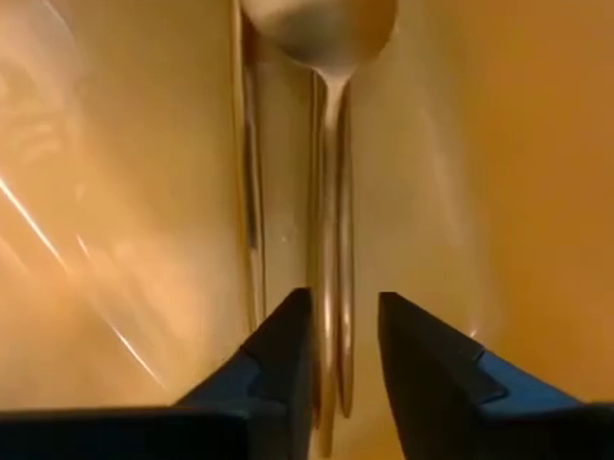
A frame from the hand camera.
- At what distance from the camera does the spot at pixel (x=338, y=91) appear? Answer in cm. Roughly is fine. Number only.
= 11
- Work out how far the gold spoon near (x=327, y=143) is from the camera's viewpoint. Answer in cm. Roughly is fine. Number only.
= 12
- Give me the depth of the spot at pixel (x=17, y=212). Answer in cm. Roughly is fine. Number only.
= 12
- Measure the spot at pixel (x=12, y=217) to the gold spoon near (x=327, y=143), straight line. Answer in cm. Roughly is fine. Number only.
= 8
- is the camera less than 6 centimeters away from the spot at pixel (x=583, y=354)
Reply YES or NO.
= NO
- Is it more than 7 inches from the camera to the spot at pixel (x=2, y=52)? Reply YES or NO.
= NO
